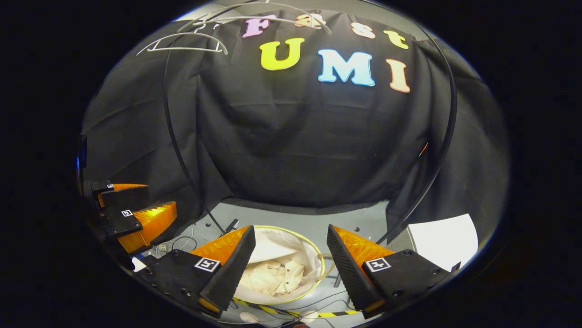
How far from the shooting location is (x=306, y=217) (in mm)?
1021

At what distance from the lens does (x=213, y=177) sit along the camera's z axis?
1018mm

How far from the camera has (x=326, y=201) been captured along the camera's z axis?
1014 millimetres

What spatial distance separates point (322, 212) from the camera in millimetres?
1040

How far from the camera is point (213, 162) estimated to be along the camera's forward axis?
983mm

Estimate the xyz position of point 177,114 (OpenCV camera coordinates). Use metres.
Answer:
(-0.733, -0.387, 0.651)

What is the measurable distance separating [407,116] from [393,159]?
34.6 centimetres

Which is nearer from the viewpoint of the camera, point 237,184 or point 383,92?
point 383,92

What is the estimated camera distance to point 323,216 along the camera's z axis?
3.343 ft

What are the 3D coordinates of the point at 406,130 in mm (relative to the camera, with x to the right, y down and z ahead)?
(722, -261, 678)

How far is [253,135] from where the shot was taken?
82.4 cm

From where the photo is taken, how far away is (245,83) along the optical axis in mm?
688

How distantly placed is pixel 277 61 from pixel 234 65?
270 millimetres

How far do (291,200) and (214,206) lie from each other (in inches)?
27.18

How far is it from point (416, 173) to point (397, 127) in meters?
0.411

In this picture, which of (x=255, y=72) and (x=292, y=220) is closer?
(x=255, y=72)

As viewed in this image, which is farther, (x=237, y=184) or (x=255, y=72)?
(x=237, y=184)

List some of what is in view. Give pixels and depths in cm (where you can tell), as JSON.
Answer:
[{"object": "hamper", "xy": [313, 255]}, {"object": "hangers", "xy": [182, 43]}, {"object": "shirt", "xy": [273, 275]}, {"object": "grey floor", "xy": [321, 225], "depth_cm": 95.6}]
